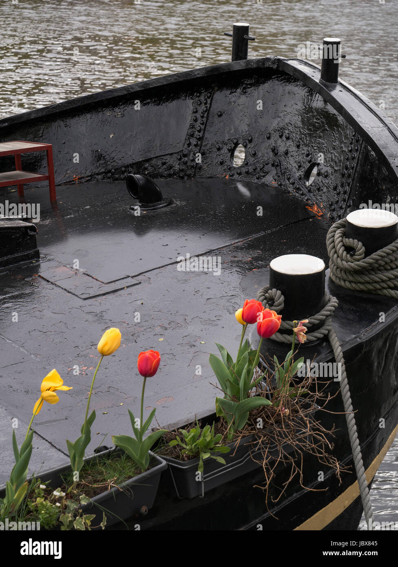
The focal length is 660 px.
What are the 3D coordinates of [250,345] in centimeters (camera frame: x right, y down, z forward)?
(20, 24, 258)

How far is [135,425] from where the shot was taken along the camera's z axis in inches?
92.6

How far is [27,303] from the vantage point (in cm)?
389

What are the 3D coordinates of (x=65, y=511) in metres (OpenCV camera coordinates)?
(-0.42, 0.72, 2.07)

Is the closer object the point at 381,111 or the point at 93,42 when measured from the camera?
the point at 381,111

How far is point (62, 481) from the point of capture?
2.20 metres

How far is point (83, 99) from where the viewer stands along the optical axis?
18.9 feet

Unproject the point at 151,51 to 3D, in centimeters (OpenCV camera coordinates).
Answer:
(-123, -601, 1703)

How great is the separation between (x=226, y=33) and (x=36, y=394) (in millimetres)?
4202

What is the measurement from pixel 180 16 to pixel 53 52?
640 centimetres

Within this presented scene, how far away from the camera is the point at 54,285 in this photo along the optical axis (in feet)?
13.5

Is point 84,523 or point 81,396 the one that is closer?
point 84,523

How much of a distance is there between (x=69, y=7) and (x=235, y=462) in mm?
23774

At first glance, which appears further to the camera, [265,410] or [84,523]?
[265,410]

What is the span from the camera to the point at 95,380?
3.14 m

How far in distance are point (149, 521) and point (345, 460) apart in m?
1.32

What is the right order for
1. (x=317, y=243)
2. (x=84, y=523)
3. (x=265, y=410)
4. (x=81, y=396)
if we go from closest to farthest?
(x=84, y=523)
(x=265, y=410)
(x=81, y=396)
(x=317, y=243)

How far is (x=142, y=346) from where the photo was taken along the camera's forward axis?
3.43 metres

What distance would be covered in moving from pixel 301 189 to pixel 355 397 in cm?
252

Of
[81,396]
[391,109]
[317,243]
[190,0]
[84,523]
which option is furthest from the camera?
[190,0]

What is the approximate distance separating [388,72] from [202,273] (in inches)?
524

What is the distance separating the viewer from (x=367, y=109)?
189 inches

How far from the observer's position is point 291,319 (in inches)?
120
